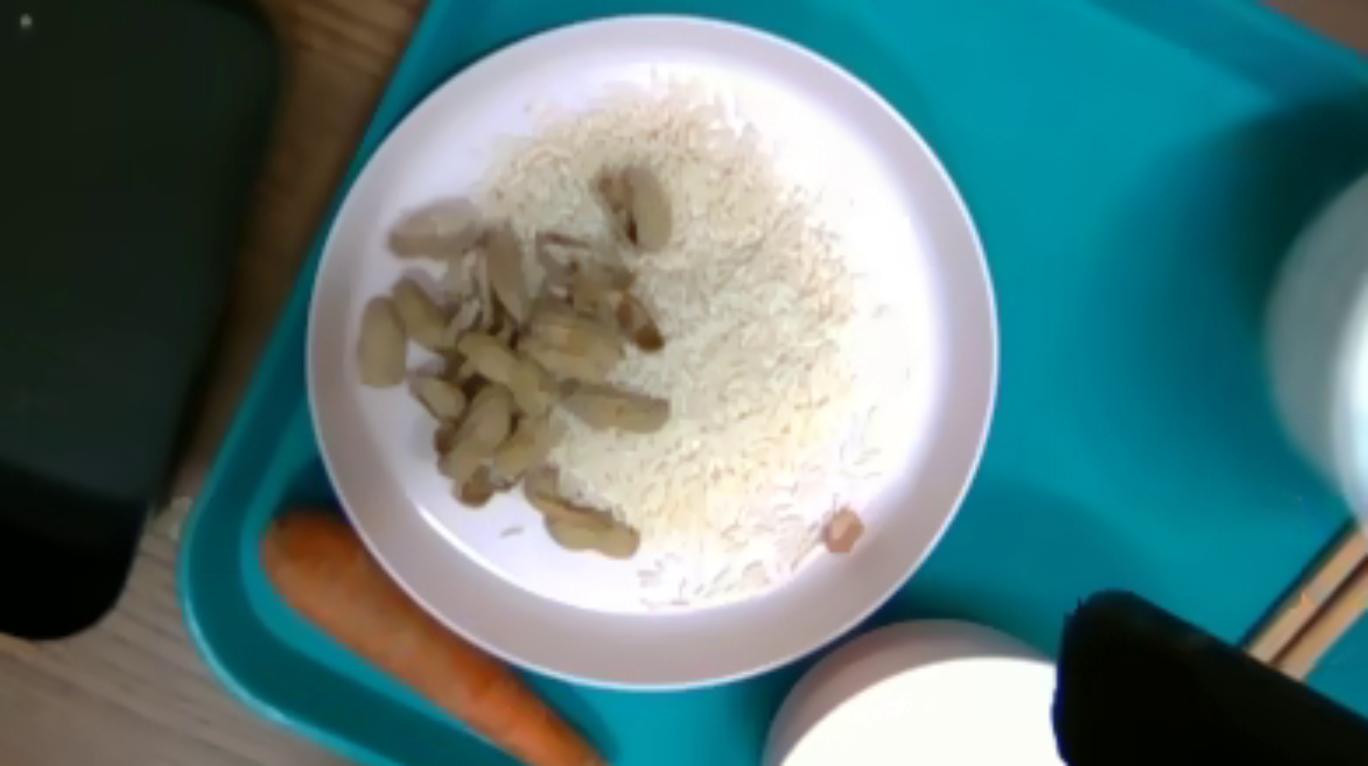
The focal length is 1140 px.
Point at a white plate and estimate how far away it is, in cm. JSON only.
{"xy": [544, 603], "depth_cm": 33.1}
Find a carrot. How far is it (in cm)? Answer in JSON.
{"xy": [327, 575], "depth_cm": 31.3}
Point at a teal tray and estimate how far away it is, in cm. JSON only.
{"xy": [1142, 120], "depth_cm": 31.5}
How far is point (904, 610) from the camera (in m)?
0.333
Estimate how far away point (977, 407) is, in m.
0.306
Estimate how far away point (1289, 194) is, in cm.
31.6
